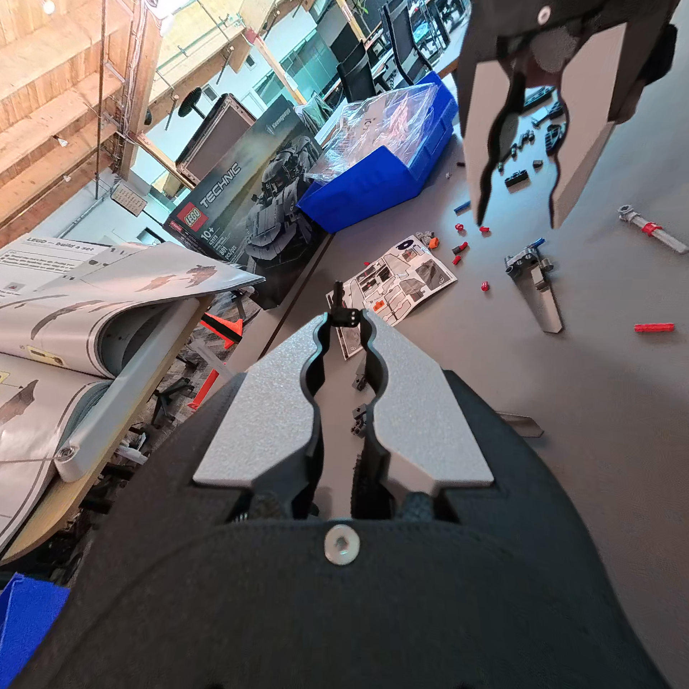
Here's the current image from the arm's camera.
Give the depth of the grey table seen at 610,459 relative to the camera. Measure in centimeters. 15.4 centimeters
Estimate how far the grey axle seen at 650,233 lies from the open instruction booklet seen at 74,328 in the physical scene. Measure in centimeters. 45.2 centimeters
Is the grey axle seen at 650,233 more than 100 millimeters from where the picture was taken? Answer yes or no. yes
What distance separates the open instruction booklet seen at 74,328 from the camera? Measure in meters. 0.248 meters
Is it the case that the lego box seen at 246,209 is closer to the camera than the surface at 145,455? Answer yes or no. yes
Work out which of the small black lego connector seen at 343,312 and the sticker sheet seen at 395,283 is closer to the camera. the small black lego connector
